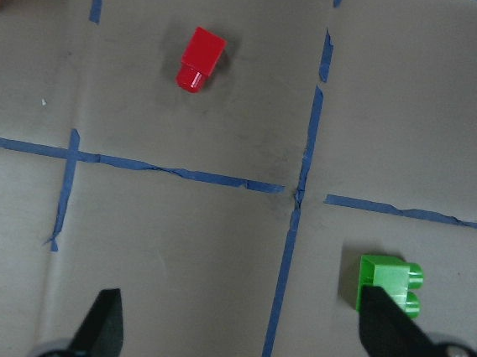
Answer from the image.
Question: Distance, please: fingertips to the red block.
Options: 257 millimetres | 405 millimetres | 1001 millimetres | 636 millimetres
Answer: 257 millimetres

